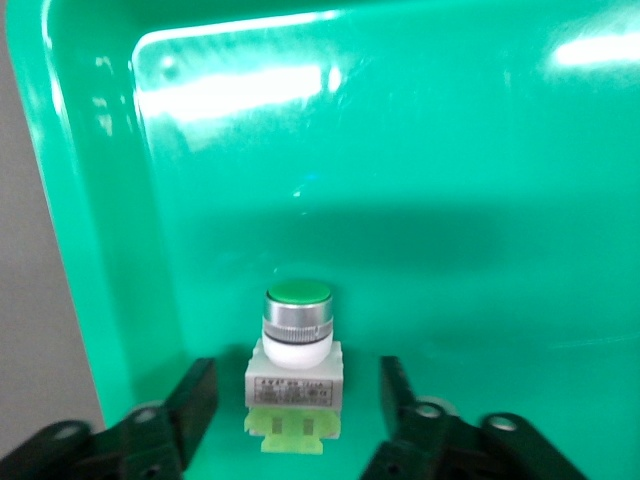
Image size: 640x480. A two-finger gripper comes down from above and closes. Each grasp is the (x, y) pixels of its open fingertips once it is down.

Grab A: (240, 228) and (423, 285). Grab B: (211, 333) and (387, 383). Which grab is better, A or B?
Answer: B

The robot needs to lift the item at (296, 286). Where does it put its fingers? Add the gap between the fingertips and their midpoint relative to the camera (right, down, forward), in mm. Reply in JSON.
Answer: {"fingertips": [[226, 347], [368, 360]], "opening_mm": 60, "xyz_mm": [-11, 47, 164]}

